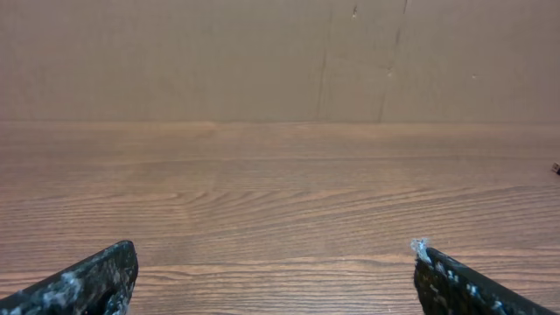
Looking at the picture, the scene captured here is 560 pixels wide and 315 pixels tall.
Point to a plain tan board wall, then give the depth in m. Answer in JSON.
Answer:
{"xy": [175, 52], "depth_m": 0.541}

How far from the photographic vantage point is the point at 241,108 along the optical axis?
609 millimetres

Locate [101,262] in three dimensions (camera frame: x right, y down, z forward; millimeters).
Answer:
(-49, 28, 76)

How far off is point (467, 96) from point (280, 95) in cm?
43.2

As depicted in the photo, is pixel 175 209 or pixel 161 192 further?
pixel 161 192

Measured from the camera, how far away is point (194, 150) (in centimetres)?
49.8

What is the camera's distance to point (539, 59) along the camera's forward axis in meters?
0.62

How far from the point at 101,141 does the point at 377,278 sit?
0.50 metres

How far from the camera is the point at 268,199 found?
390 millimetres

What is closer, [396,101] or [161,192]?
[161,192]

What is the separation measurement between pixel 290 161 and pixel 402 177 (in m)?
0.18

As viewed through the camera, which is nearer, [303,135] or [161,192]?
[161,192]

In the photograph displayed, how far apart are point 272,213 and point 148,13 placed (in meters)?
0.42

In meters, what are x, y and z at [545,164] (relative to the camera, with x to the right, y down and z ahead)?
(0.482, 0.011, 0.513)

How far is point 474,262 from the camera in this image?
12.26 inches

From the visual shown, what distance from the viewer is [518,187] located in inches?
17.41

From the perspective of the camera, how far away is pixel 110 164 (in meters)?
0.45

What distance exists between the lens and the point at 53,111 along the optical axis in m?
0.57
